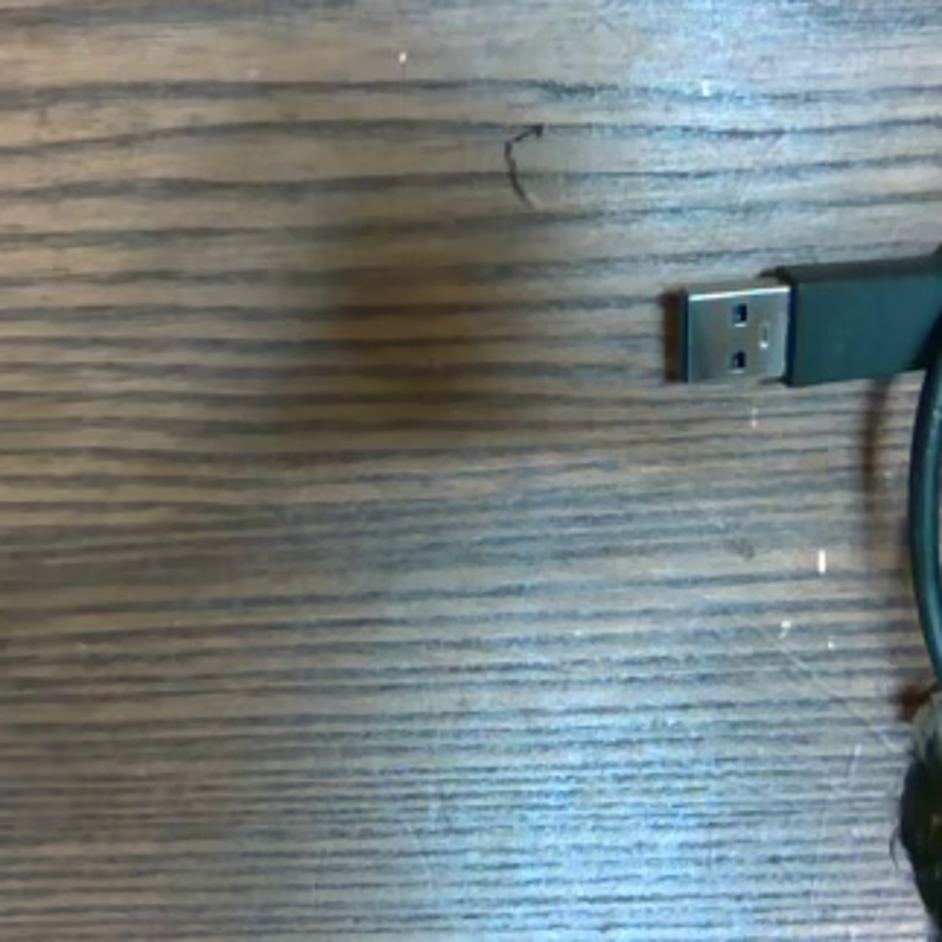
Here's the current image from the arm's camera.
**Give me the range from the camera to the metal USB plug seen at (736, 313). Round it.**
12cm

